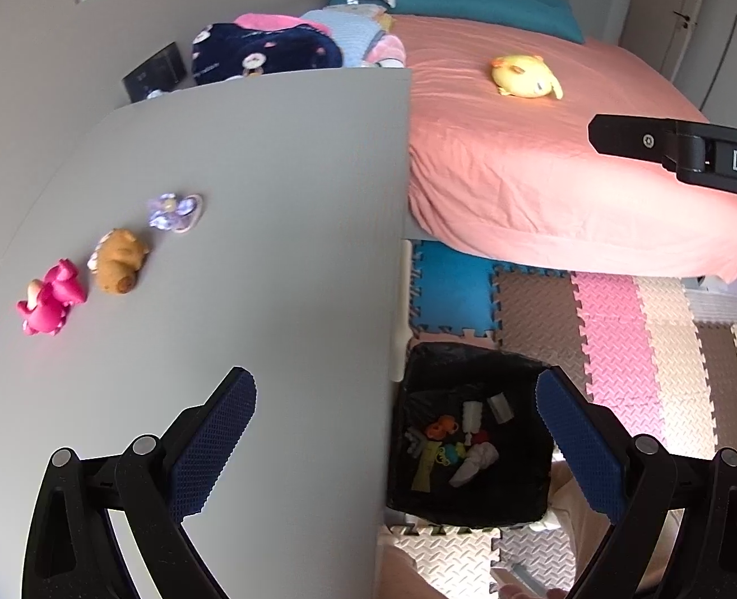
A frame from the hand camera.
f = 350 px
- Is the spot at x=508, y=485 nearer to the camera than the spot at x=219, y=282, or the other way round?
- The spot at x=219, y=282
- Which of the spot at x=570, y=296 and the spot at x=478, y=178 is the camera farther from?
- The spot at x=570, y=296
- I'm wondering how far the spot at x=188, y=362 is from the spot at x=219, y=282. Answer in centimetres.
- 5.3 cm
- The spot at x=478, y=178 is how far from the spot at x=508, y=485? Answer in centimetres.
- 74.9 cm
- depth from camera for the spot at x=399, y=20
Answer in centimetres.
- 126.1 cm
